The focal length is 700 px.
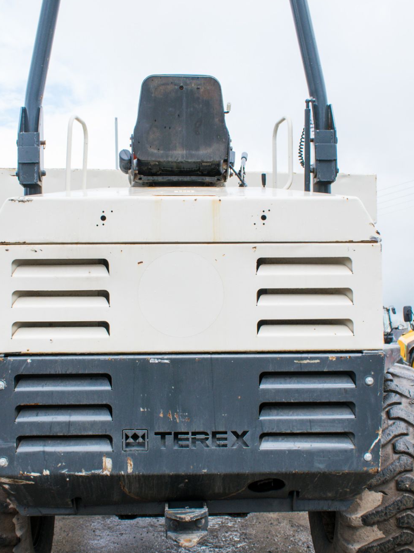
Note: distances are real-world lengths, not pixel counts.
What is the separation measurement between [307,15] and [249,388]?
215 cm

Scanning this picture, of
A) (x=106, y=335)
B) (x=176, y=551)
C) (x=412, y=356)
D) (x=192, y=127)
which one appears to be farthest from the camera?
(x=412, y=356)

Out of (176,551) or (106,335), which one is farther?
(176,551)

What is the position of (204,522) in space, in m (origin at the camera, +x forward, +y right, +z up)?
(2.86, -0.01, -0.98)

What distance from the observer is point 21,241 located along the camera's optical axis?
2.67m

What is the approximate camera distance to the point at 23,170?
11.0 feet

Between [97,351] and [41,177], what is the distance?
117 centimetres

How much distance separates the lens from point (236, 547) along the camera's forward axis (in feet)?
15.3

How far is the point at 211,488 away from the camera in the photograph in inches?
113

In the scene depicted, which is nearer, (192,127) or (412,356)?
(192,127)

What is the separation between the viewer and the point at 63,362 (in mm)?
2690

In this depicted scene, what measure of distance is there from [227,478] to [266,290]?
0.75 meters

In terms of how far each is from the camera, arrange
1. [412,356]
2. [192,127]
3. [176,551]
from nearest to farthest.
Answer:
[192,127]
[176,551]
[412,356]

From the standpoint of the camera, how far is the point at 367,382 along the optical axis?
2773 mm

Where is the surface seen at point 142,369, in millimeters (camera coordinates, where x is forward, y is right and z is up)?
(2695, -248, -352)

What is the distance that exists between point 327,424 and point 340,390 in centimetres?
15

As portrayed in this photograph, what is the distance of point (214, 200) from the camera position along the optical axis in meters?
2.71

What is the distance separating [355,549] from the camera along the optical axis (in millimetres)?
3218

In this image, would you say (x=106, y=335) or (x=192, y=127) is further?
(x=192, y=127)

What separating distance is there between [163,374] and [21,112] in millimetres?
1547

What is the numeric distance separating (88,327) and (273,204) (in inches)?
33.9

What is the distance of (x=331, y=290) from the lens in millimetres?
2773

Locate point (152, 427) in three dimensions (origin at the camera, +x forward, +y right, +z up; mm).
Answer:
(2726, -211, -575)
